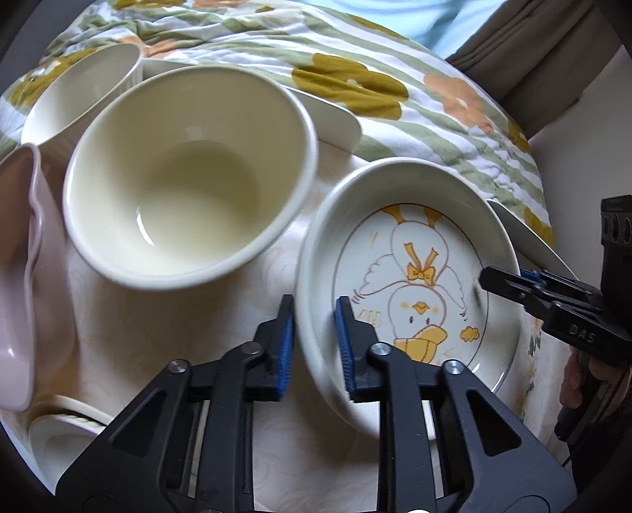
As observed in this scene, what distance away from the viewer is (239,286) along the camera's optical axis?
0.11 metres

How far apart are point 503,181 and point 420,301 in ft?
2.01

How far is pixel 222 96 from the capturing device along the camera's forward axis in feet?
0.32

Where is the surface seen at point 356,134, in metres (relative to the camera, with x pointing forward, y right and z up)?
(0.124, 0.022, 0.061)

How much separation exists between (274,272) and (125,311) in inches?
3.11

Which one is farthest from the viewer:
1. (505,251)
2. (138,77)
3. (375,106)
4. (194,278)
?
(375,106)

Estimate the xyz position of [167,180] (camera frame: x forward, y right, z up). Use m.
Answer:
(0.110, -0.080, 0.035)

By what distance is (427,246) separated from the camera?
0.15 metres

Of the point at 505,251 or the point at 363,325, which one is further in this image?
the point at 505,251

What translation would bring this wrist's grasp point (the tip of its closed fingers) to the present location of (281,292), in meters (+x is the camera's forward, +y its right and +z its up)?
(-0.015, -0.017, 0.012)

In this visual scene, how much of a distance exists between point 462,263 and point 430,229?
3.8 centimetres

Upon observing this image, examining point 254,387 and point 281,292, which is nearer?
point 254,387

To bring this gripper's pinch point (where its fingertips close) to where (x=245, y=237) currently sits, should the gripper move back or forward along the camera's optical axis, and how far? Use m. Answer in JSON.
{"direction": "back", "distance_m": 0.020}

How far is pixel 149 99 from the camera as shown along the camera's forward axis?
8.2cm

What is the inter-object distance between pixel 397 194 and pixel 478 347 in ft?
0.43

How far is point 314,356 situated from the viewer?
9.2cm

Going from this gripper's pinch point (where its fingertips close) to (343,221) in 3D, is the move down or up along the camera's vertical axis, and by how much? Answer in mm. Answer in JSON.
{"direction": "up", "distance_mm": 48}

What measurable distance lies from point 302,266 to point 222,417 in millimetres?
72

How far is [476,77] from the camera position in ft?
2.27

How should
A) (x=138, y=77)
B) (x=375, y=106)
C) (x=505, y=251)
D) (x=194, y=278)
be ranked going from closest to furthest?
(x=194, y=278)
(x=138, y=77)
(x=505, y=251)
(x=375, y=106)

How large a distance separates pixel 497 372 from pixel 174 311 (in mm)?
208

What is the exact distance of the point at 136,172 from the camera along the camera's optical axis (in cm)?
9.8

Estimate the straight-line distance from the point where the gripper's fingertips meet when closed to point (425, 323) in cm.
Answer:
7.0

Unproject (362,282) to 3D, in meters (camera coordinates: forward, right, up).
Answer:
(0.133, 0.025, -0.021)

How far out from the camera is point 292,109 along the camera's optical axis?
92 mm

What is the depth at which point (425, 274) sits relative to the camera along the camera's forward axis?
0.15 meters

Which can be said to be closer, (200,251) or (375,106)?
(200,251)
